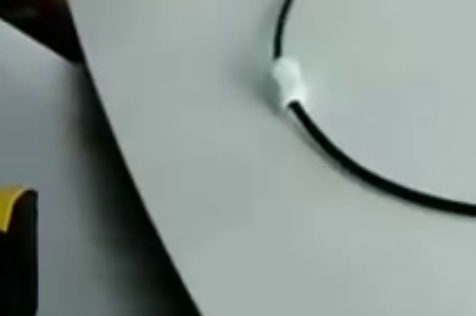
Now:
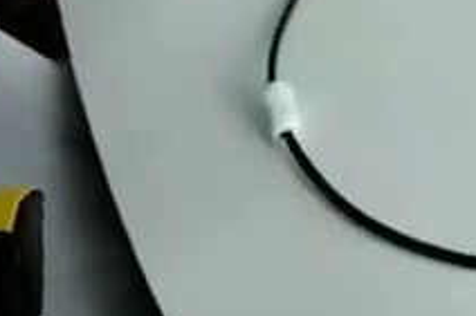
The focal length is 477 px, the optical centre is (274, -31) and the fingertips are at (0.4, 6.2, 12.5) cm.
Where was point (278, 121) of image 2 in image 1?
[285, 93]
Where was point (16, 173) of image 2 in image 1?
[27, 172]
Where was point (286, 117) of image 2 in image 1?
[293, 89]
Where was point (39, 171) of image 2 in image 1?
[56, 169]
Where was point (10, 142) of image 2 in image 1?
[26, 140]
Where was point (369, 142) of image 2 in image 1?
[371, 108]
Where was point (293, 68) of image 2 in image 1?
[297, 46]
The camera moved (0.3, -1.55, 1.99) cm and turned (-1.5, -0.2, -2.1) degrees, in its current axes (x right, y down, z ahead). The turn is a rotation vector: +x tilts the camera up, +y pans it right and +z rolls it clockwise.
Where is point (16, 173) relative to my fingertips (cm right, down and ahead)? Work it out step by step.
In image 1: (27, 172)
Lens distortion: too large to triangulate
Depth ≈ 26.0 cm
Right of the camera ≈ -17.0 cm
Down from the camera ≈ 13.5 cm
Offset = (right, down, depth) − fingertips = (-17.0, 13.5, 26.0) − (0.4, 6.2, 12.5) = (-17.4, 7.3, 13.5) cm
Between the fingers? no
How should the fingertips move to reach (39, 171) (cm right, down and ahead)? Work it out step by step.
In image 1: (56, 169)
Lens distortion: too large to triangulate
Depth ≈ 27.5 cm
Right of the camera ≈ -16.0 cm
Down from the camera ≈ 13.8 cm
Offset = (right, down, depth) − fingertips = (-16.0, 13.8, 27.5) − (0.4, 6.2, 12.5) = (-16.4, 7.6, 15.0) cm
Between the fingers? no
